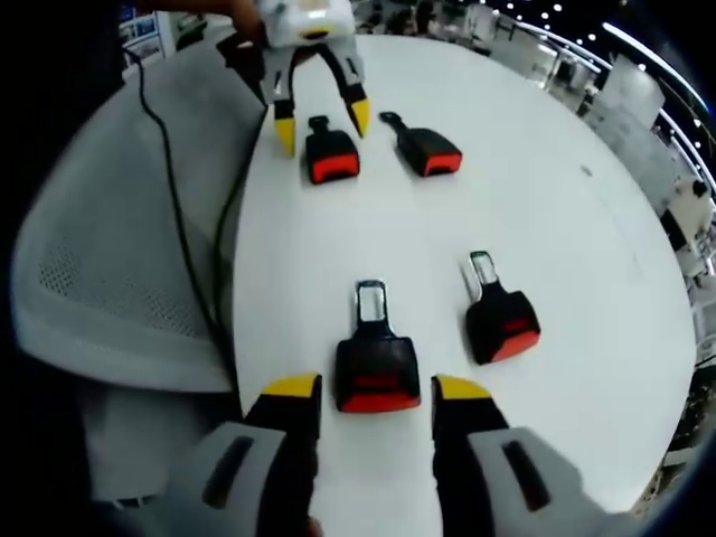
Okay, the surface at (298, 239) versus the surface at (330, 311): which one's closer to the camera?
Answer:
the surface at (330, 311)
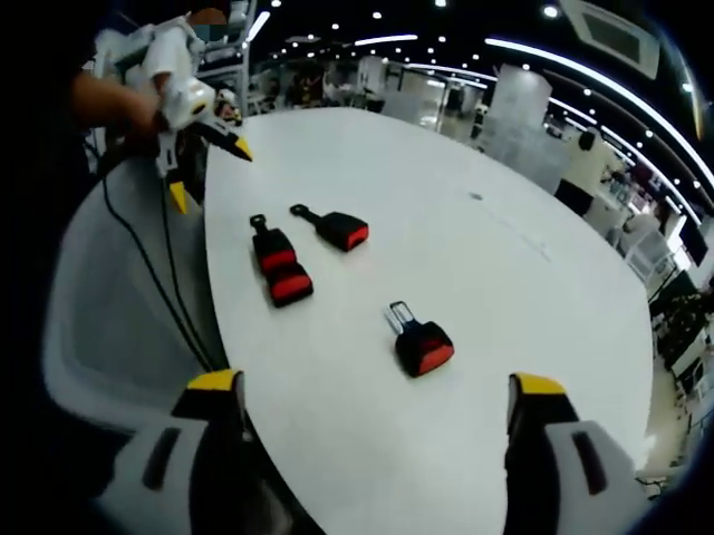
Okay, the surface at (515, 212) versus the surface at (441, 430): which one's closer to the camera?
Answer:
the surface at (441, 430)
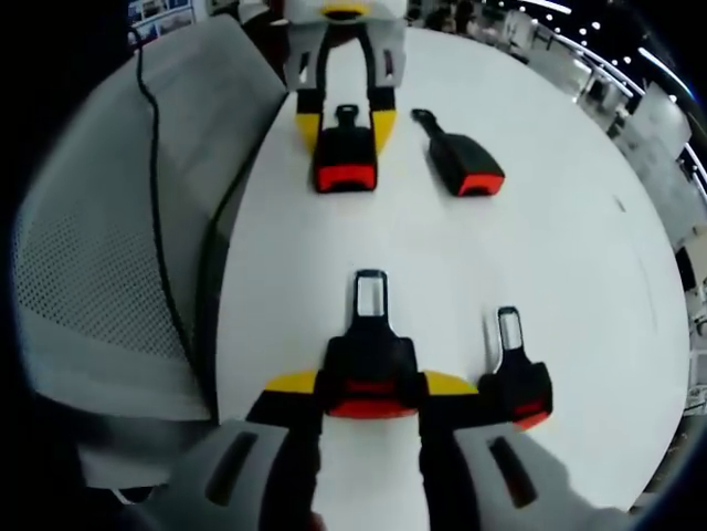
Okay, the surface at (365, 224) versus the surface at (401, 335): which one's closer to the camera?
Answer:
the surface at (401, 335)
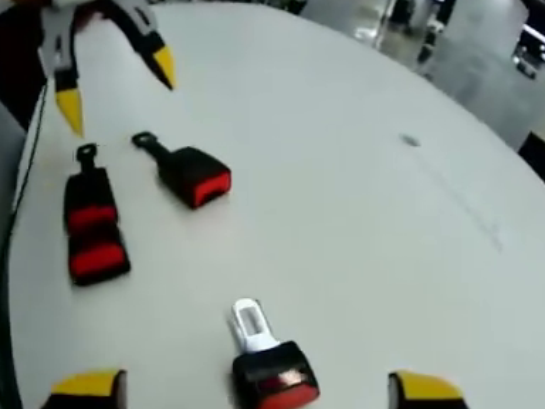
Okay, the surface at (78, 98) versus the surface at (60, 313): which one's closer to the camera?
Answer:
the surface at (60, 313)
